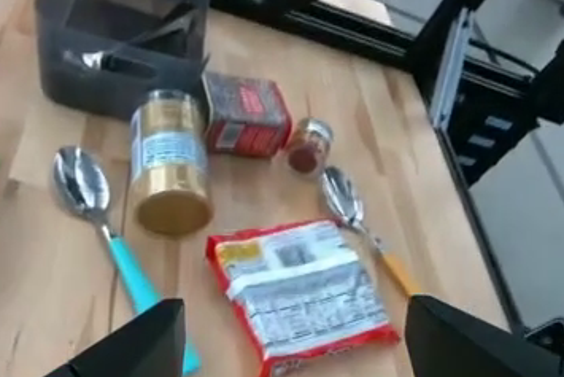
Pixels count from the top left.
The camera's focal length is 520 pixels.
the gold-lidded jar @ (170,193) depth from viewpoint	35.8 cm
real length of the gold-lidded jar @ (170,193)	11.9 cm
the gold-lidded jar @ (170,193) est. width	5.4 cm
depth to the small jar @ (307,148)	48.2 cm
width (the small jar @ (307,148))	4.1 cm
